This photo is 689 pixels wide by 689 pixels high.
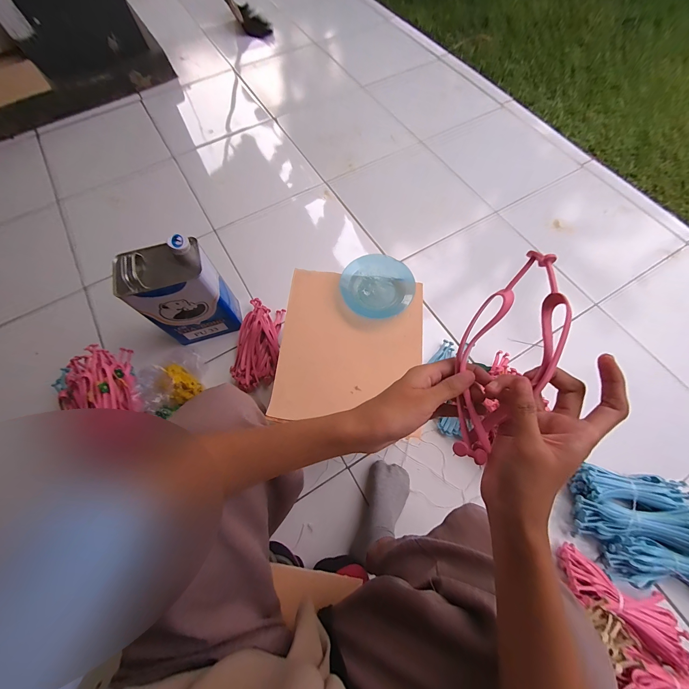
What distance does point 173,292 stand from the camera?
565 mm

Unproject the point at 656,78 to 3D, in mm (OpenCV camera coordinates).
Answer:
(1565, -1333, 1467)

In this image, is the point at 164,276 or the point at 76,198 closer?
the point at 164,276

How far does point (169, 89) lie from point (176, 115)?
9.3 centimetres

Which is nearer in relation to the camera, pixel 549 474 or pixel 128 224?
pixel 549 474

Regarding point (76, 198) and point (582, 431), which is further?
point (76, 198)

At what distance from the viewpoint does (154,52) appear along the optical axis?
1.056 m

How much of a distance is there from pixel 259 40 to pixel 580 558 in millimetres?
2049

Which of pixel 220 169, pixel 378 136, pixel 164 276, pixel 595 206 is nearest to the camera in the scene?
pixel 164 276

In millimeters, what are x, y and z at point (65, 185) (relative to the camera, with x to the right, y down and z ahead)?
(-926, -528, 968)

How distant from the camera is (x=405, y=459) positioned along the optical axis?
66.4 cm

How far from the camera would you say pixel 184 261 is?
579 mm

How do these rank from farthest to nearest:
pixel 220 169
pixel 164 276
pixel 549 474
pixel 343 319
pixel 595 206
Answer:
pixel 220 169 > pixel 595 206 > pixel 164 276 > pixel 343 319 > pixel 549 474

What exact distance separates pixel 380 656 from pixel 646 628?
1.724 ft

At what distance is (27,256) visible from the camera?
1012 millimetres

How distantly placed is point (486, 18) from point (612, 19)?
0.676m

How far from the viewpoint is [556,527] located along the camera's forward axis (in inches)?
23.77

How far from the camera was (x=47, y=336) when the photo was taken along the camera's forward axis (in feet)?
2.662

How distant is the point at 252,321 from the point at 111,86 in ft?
3.805

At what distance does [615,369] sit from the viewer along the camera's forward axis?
8.52 inches

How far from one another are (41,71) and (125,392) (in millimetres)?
1215

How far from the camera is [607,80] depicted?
1.449 meters

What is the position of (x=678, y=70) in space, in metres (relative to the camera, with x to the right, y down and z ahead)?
(1.704, -1.398, 1.492)
